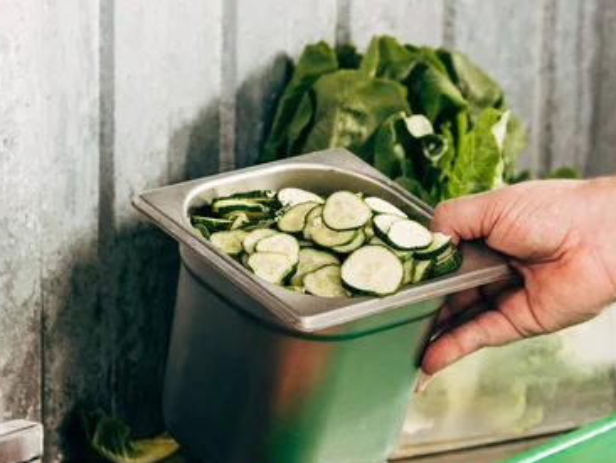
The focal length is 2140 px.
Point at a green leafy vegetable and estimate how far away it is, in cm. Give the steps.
Pixel: (403, 117)
Endpoints: (285, 90), (574, 174)
Span in pixels = sqrt((574 - 285)^2 + (174 - 90)^2) = 301 px
Actual span: about 19.9 cm
Depth = focal length * actual span / span in pixels = 2140 * 19.9 / 301 = 141.5 cm
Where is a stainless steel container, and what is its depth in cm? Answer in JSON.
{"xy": [292, 342], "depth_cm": 119.3}
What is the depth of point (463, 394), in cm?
137.8
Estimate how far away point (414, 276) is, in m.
1.220
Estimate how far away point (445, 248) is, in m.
1.233
